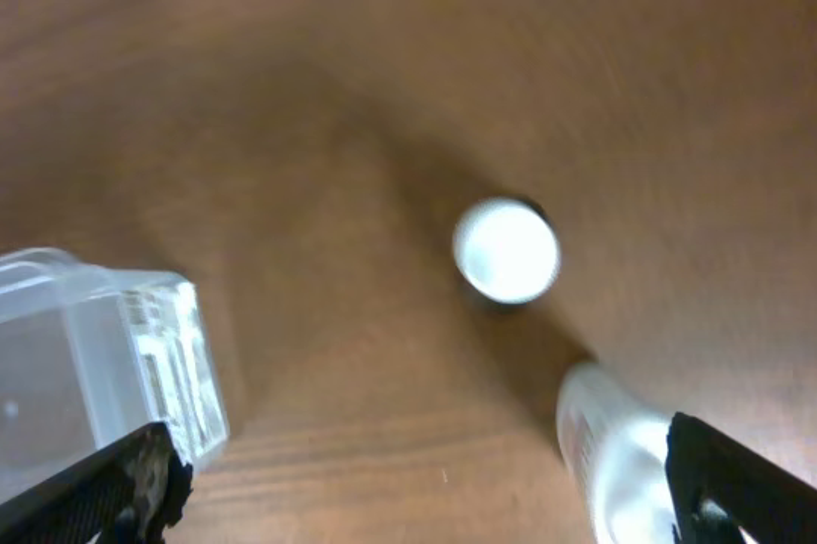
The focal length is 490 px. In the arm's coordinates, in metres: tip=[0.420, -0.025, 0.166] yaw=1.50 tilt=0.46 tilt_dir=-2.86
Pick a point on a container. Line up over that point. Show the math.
Container: pixel (53, 339)
Going straight down, the gripper lands at: (456, 335)
Error right in the image ≈ -0.258 m
Error up in the image ≈ -0.010 m
Image right, in the arm's axes = (cos(yaw), sin(yaw)) = (cos(1.50), sin(1.50)) = (0.071, 0.997)
Image up, in the arm's axes = (-sin(yaw), cos(yaw)) = (-0.997, 0.071)
Move = error right · image right + error up · image up = -0.258 · (0.071, 0.997) + (-0.010) · (-0.997, 0.071) = (-0.008, -0.258) m
New position = tip + move = (0.420, -0.025) + (-0.008, -0.258) = (0.412, -0.283) m
Length of the move = √((-0.008)² + (-0.258)²) = 0.258 m
Lined up before moving (within 0.02 m)? 0.258 ≥ 0.02, so no
